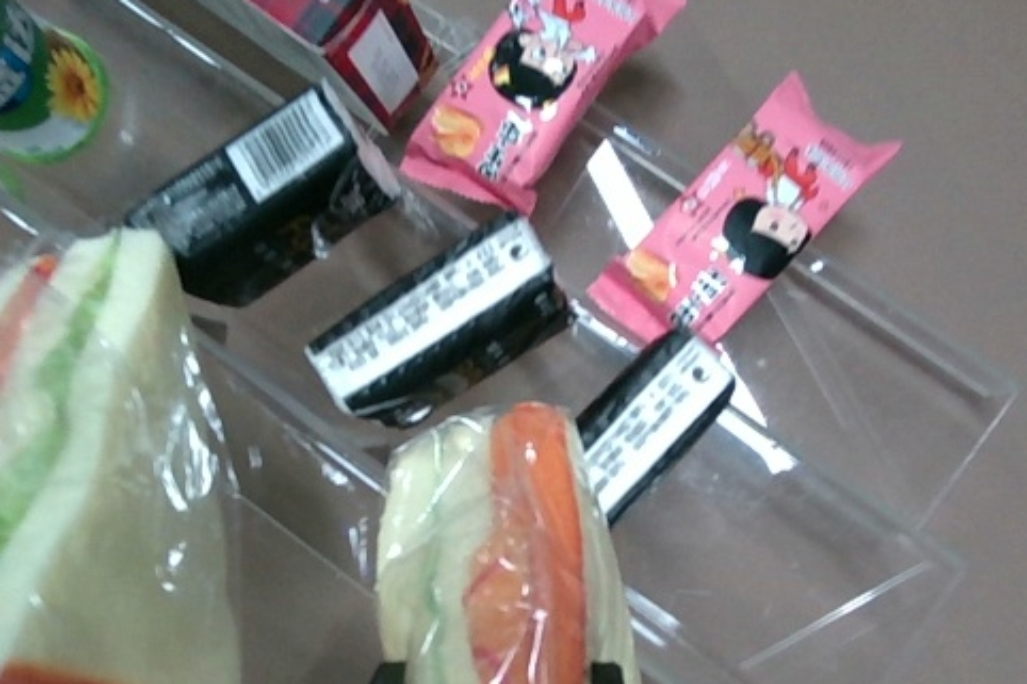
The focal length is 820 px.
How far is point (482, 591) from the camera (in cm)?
15.1
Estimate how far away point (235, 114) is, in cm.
37.2
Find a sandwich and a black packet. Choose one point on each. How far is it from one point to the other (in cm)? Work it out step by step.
Sandwich: pixel (52, 640), depth ≈ 13.8 cm
Black packet: pixel (241, 216), depth ≈ 24.1 cm
Offset in the image plane ≈ 9.8 cm
Depth offset = 24.1 - 13.8 = 10.3 cm
Total distance = √(offset in the image plane² + depth offset²) = √(9.8² + 10.3²) = 14.2 cm
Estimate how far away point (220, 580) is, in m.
0.206
